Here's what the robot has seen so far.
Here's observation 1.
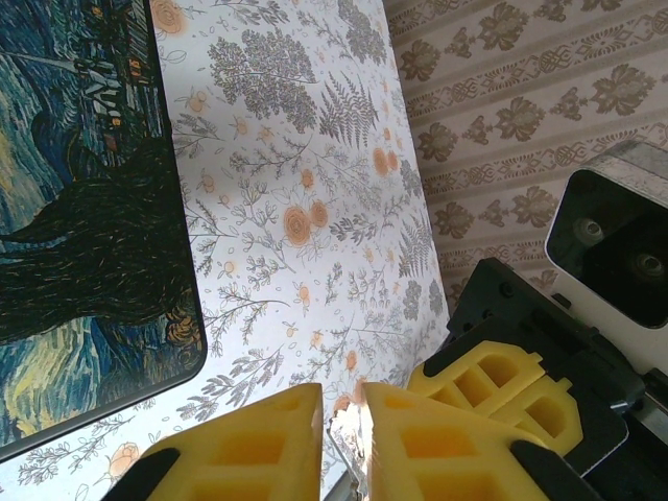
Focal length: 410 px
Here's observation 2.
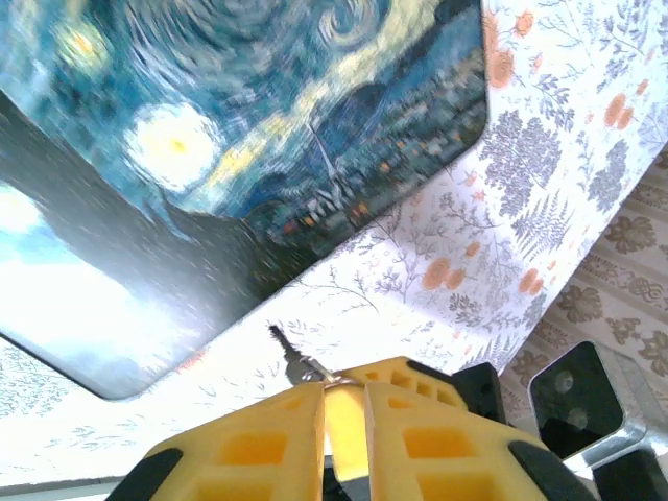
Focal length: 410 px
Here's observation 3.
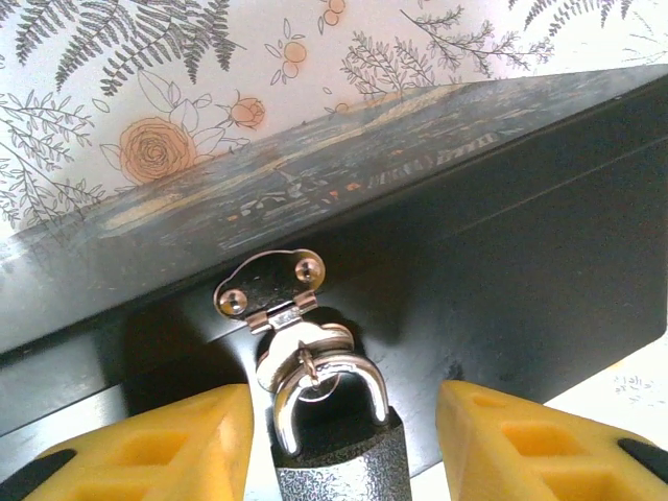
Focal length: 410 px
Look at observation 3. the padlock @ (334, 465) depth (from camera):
94 mm
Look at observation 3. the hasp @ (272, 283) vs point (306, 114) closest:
the hasp @ (272, 283)
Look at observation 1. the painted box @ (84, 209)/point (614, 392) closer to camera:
point (614, 392)
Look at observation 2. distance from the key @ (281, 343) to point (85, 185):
241 mm
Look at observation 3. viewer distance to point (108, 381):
84 mm
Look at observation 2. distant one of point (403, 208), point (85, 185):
point (403, 208)
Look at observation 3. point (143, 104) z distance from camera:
222 mm
